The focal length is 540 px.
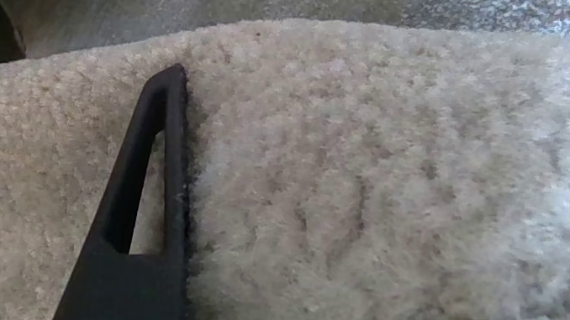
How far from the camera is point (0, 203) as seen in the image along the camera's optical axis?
0.13m

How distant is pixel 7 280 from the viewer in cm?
12.8

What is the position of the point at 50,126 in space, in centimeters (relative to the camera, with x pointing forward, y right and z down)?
(12.9, -5.9, -0.8)

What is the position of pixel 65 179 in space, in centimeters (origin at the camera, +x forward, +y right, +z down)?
(12.8, -5.4, 0.5)

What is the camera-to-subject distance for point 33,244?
5.05 inches

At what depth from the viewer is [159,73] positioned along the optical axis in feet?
0.41

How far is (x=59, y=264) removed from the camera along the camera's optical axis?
4.99 inches

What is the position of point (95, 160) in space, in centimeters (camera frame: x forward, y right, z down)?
(12.7, -4.6, 0.0)

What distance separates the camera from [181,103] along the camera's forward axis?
11.7 centimetres

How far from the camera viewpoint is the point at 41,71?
13.5 cm

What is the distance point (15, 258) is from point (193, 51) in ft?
0.22

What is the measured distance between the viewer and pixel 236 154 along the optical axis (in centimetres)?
11.3

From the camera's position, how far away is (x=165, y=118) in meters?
0.12
